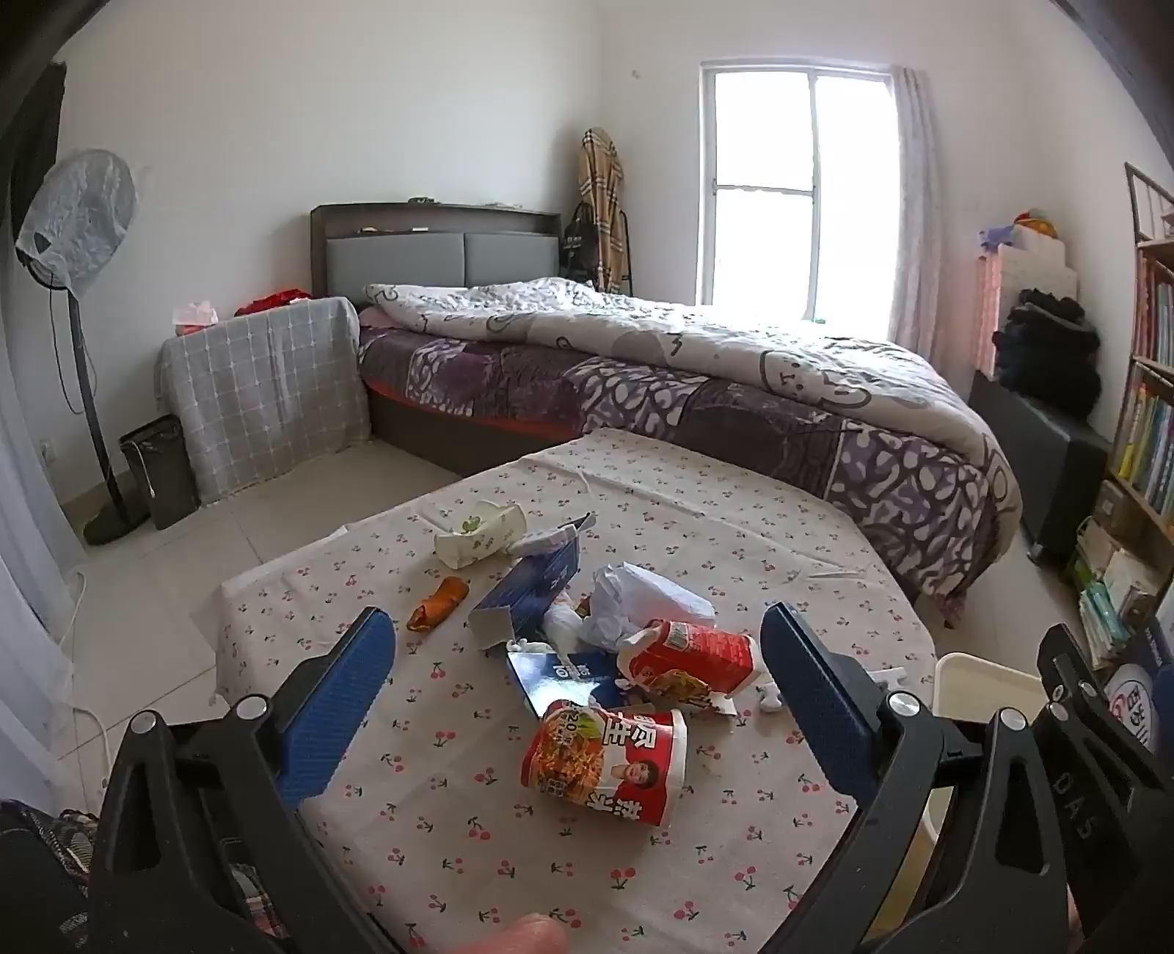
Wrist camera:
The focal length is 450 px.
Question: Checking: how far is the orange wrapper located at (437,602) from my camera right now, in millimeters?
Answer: In camera coordinates, the orange wrapper located at (437,602) has a depth of 377mm.

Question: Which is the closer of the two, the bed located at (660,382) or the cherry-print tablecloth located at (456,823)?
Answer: Of the bed located at (660,382) and the cherry-print tablecloth located at (456,823), nearest the camera position is the cherry-print tablecloth.

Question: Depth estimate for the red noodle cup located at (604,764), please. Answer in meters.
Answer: The red noodle cup located at (604,764) appears at a camera distance of 0.211m.

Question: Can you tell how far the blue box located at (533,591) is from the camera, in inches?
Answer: From the lens, the blue box located at (533,591) is about 13.9in away.

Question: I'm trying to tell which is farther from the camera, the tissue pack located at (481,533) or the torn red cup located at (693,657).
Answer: Of the tissue pack located at (481,533) and the torn red cup located at (693,657), the more remote from the camera is the tissue pack.

